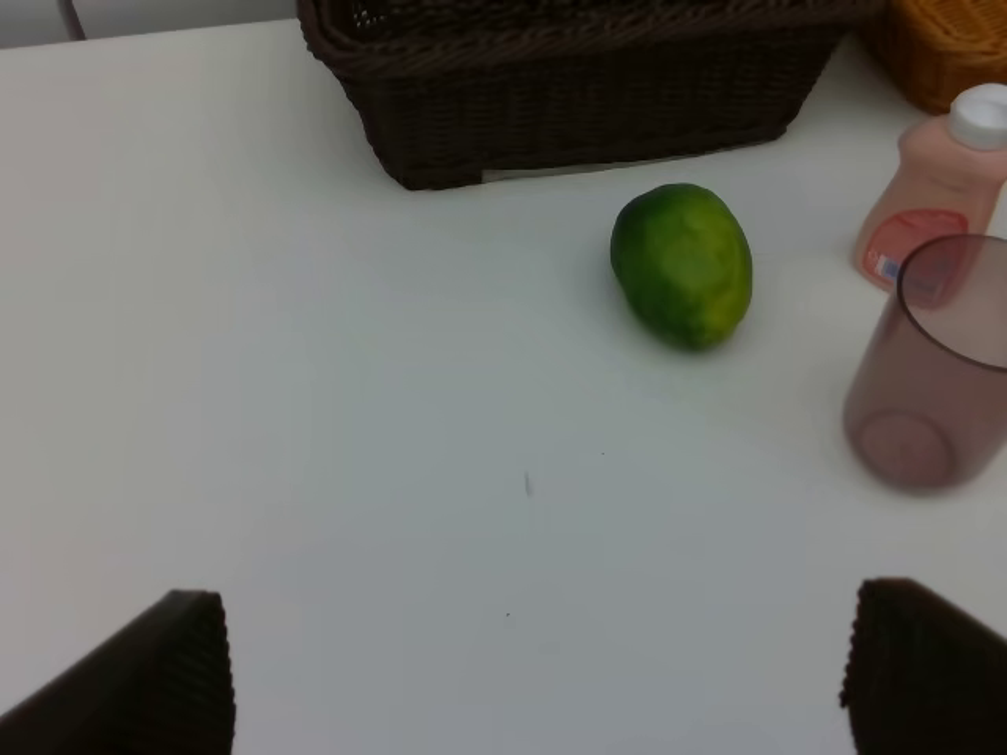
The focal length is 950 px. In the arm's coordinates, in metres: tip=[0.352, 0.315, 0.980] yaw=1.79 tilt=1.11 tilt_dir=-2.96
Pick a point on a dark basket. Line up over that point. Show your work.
Dark basket: at (466, 87)
Going straight down, the gripper lands: below the image
Gap right in the image ≈ -0.010 m
Gap up in the image ≈ 0.358 m
Image right, in the arm's axes = (cos(yaw), sin(yaw)) = (cos(1.79), sin(1.79)) = (-0.217, 0.976)
Image up, in the arm's axes = (-sin(yaw), cos(yaw)) = (-0.976, -0.217)
Move = gap right × image right + gap up × image up = -0.010 × (-0.217, 0.976) + 0.358 × (-0.976, -0.217) = (-0.347, -0.087) m
Goal = tip + move = (0.352, 0.315) + (-0.347, -0.087) = (0.005, 0.228) m
Distance to move = √((-0.347)² + (-0.087)²) = 0.358 m
Already lined up (within 0.02 m)? 0.358 ≥ 0.02, so no
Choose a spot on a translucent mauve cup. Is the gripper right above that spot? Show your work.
Translucent mauve cup: at (924, 417)
Going straight down, the gripper lands: below the image
Gap right in the image ≈ 0.177 m
Gap up in the image ≈ 0.180 m
Image right, in the arm's axes = (cos(yaw), sin(yaw)) = (cos(1.79), sin(1.79)) = (-0.217, 0.976)
Image up, in the arm's axes = (-sin(yaw), cos(yaw)) = (-0.976, -0.217)
Move = gap right × image right + gap up × image up = 0.177 × (-0.217, 0.976) + 0.180 × (-0.976, -0.217) = (-0.214, 0.134) m
Goal = tip + move = (0.352, 0.315) + (-0.214, 0.134) = (0.138, 0.449) m
Distance to move = √((-0.214)² + 0.134²) = 0.252 m
Lined up (within 0.02 m)? 0.252 ≥ 0.02, so no
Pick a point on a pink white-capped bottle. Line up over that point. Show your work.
Pink white-capped bottle: at (946, 189)
Going straight down, the gripper lands: below the image
Gap right in the image ≈ 0.205 m
Gap up in the image ≈ 0.285 m
Image right, in the arm's axes = (cos(yaw), sin(yaw)) = (cos(1.79), sin(1.79)) = (-0.217, 0.976)
Image up, in the arm's axes = (-sin(yaw), cos(yaw)) = (-0.976, -0.217)
Move = gap right × image right + gap up × image up = 0.205 × (-0.217, 0.976) + 0.285 × (-0.976, -0.217) = (-0.323, 0.138) m
Goal = tip + move = (0.352, 0.315) + (-0.323, 0.138) = (0.029, 0.453) m
Distance to move = √((-0.323)² + 0.138²) = 0.351 m
Already lined up (within 0.02 m)? 0.351 ≥ 0.02, so no
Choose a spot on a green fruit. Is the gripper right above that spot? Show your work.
Green fruit: at (680, 247)
Going straight down, the gripper lands: below the image
Gap right in the image ≈ 0.091 m
Gap up in the image ≈ 0.275 m
Image right, in the arm's axes = (cos(yaw), sin(yaw)) = (cos(1.79), sin(1.79)) = (-0.217, 0.976)
Image up, in the arm's axes = (-sin(yaw), cos(yaw)) = (-0.976, -0.217)
Move = gap right × image right + gap up × image up = 0.091 × (-0.217, 0.976) + 0.275 × (-0.976, -0.217) = (-0.288, 0.029) m
Goal = tip + move = (0.352, 0.315) + (-0.288, 0.029) = (0.064, 0.344) m
Distance to move = √((-0.288)² + 0.029²) = 0.289 m
Lined up (within 0.02 m)? 0.289 ≥ 0.02, so no
